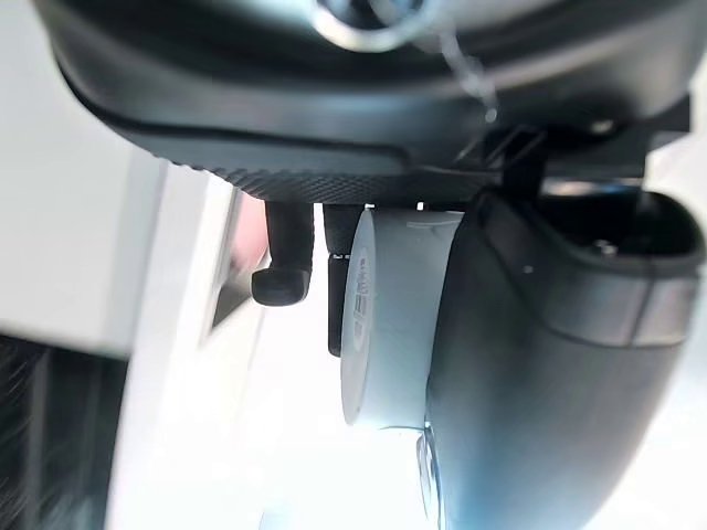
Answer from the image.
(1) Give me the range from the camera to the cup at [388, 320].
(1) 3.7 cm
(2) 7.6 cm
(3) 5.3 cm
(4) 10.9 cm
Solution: 2
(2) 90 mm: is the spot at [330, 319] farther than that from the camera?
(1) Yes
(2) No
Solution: 1
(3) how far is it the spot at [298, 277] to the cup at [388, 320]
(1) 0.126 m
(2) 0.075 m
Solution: 2
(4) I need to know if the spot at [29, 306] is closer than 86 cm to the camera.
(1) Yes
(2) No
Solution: 1
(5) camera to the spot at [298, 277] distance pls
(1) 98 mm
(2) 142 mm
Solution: 2
